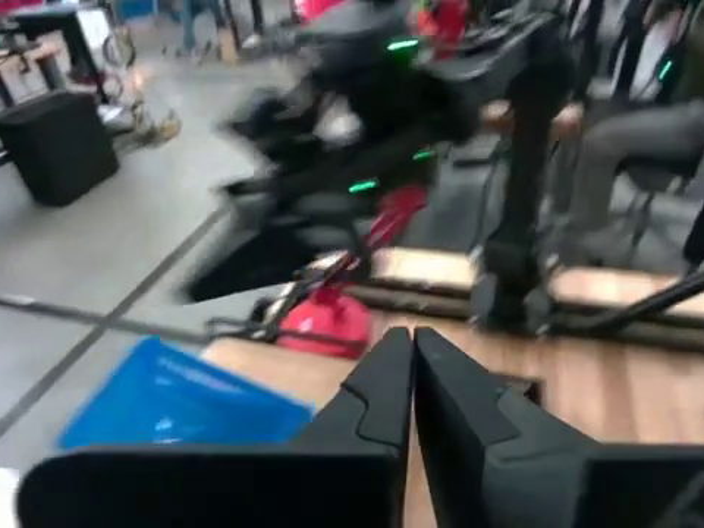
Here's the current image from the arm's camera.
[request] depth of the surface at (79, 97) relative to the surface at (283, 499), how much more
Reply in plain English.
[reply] by 320 cm
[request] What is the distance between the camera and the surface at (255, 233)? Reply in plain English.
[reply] It's roughly 28 cm from the lens.
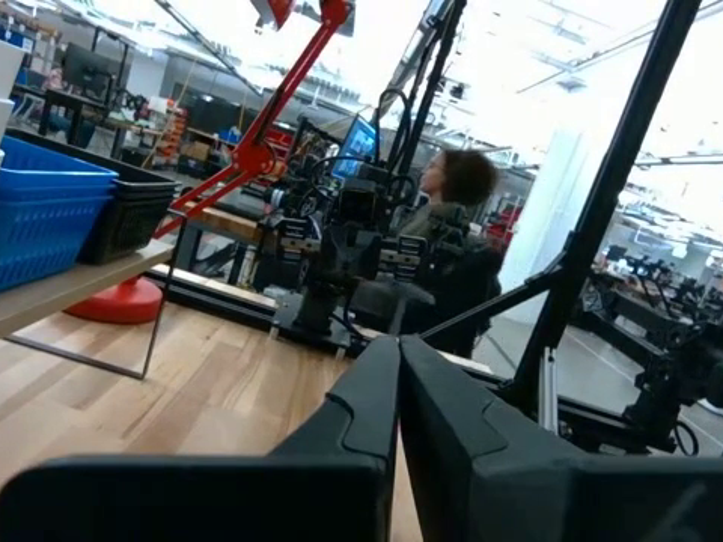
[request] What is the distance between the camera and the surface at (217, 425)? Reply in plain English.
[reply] It's roughly 48 cm from the lens.
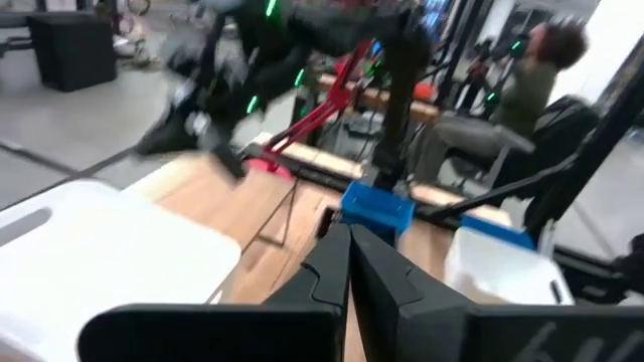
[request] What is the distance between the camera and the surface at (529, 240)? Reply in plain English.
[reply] It's roughly 74 cm from the lens.
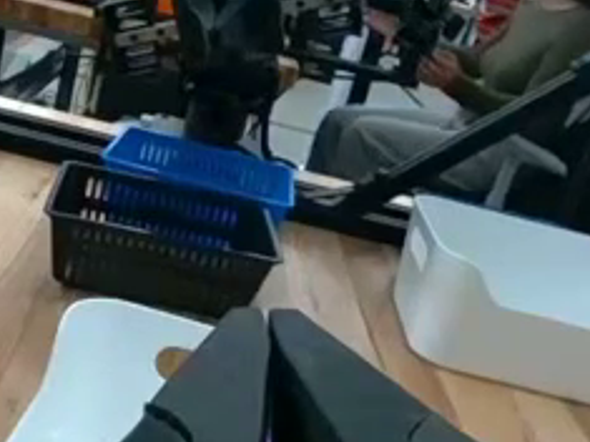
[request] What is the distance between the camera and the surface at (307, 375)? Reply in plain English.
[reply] It's roughly 8 cm from the lens.
